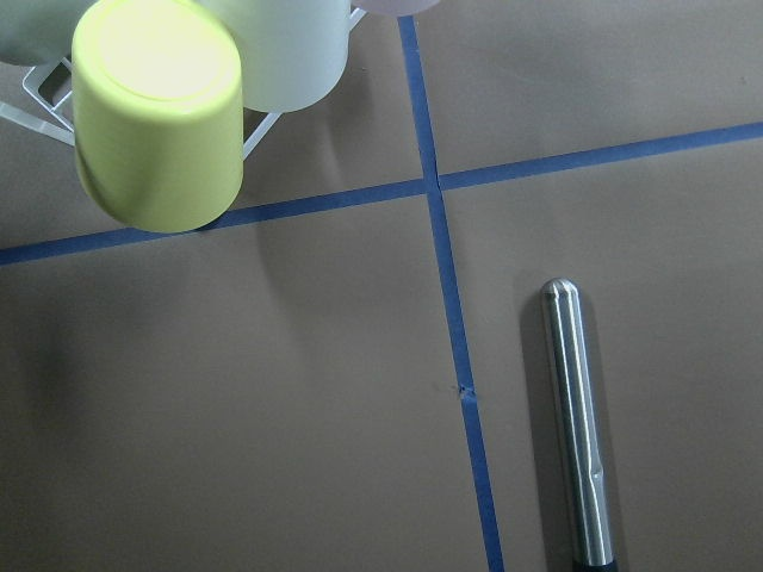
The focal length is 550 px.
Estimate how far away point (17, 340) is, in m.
0.347
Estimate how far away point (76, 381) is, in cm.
34.8
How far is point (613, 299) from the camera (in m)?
0.349
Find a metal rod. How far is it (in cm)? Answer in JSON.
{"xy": [587, 493], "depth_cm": 33.3}
